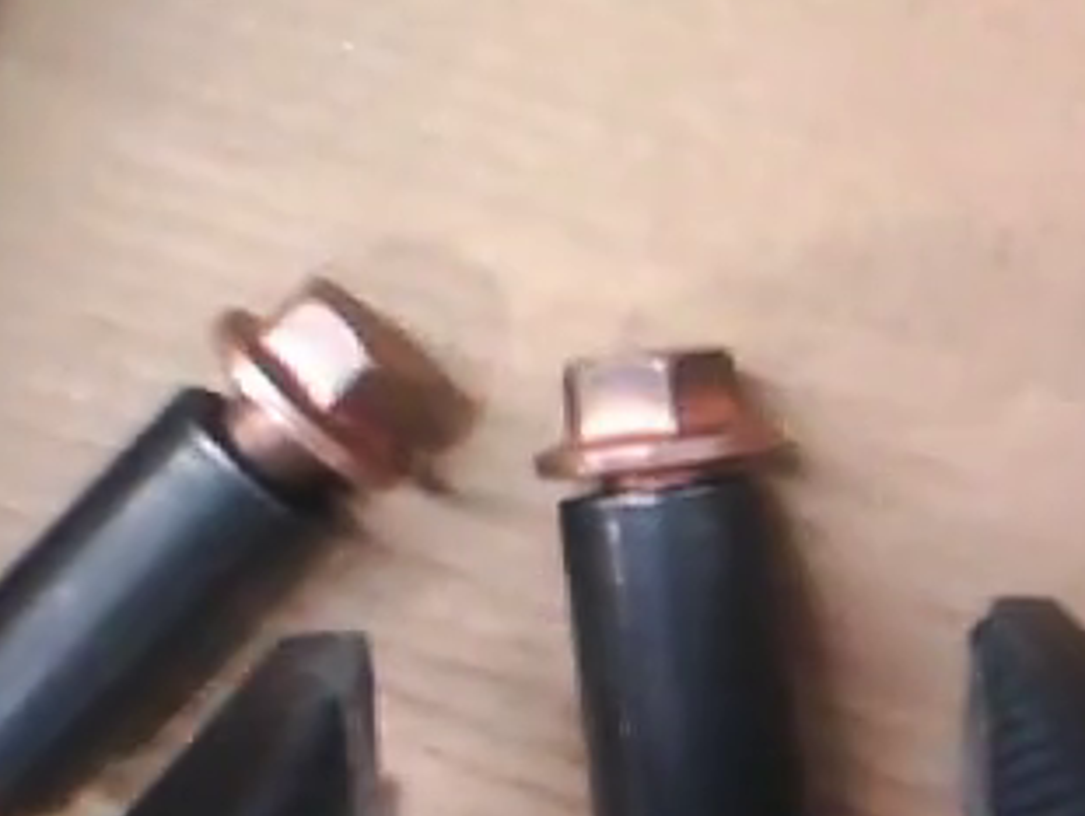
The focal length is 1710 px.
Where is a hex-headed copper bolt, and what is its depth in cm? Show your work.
Pixel: (208, 513)
Endpoints: (9, 571), (145, 713)
Apparent size = sqrt((145 - 9)^2 + (713 - 571)^2) = 197 px
True size ≈ 1.6 cm
Distance = focal length * true size / apparent size = 1710 * 1.6 / 197 = 13.9 cm
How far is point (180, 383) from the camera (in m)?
0.158
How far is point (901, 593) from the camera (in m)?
0.151
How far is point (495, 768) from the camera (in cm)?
15.2
